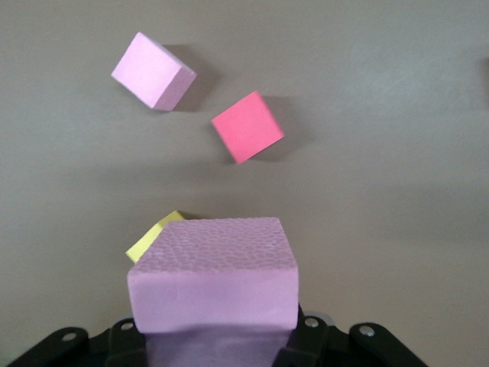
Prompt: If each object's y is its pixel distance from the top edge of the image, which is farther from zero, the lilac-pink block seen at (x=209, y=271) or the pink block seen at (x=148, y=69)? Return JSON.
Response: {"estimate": "the lilac-pink block"}

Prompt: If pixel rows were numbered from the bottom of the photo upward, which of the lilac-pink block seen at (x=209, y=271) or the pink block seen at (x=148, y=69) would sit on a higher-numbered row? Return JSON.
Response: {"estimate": "the pink block"}

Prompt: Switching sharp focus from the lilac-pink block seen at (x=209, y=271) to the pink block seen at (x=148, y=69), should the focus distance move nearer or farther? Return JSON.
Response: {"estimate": "farther"}

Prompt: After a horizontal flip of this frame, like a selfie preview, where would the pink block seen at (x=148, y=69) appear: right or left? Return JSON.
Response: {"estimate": "right"}

